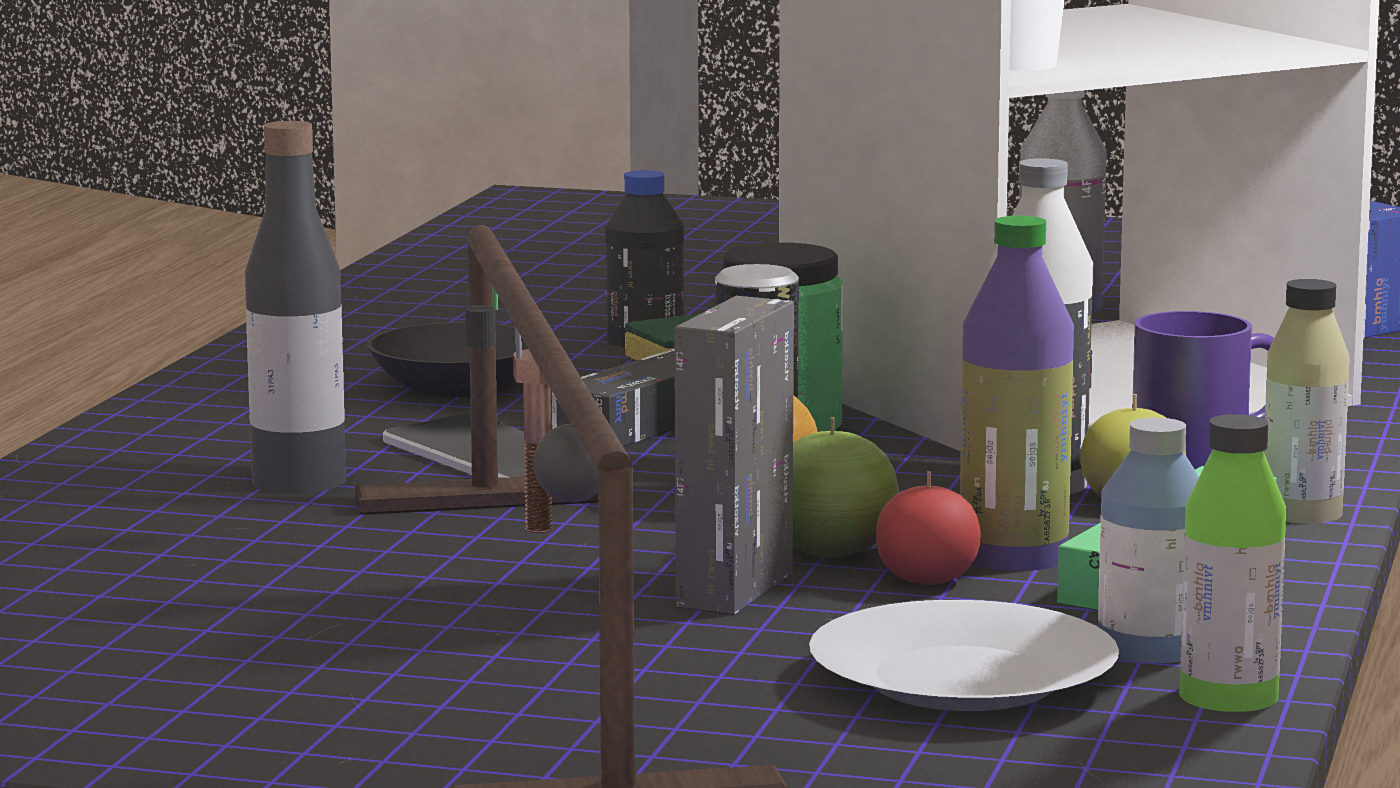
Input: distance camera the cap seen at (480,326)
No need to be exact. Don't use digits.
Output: Seven feet.
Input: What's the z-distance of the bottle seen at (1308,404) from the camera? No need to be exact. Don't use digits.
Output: Seven feet.
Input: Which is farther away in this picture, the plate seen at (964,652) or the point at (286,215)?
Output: The point at (286,215).
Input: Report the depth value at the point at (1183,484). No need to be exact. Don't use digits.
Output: Six feet.
